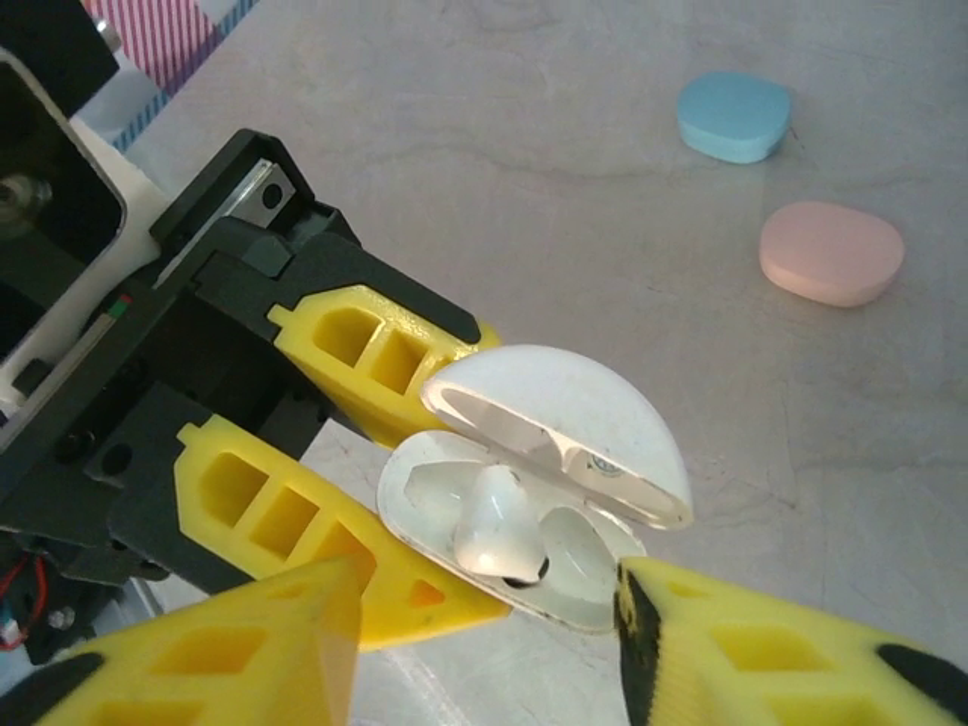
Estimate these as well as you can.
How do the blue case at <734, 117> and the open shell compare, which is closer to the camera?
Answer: the open shell
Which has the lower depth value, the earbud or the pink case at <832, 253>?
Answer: the earbud
